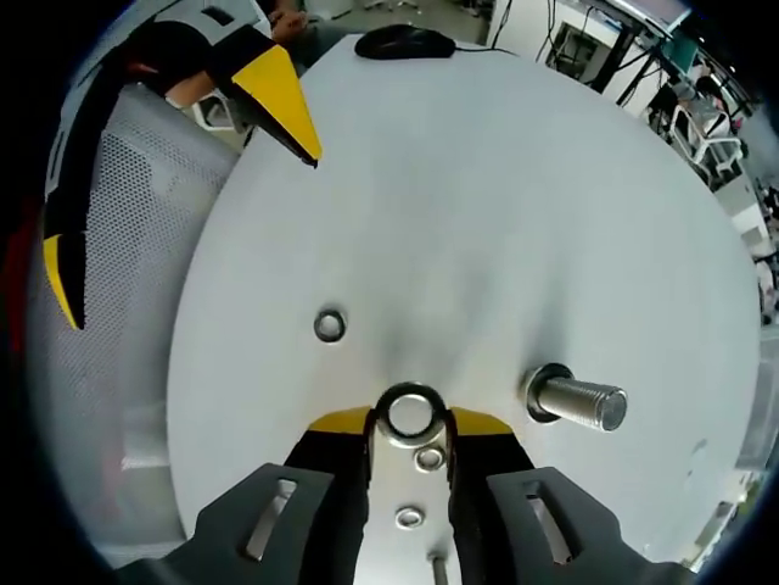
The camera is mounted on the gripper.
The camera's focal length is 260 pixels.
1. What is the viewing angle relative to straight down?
roughly 12 deg
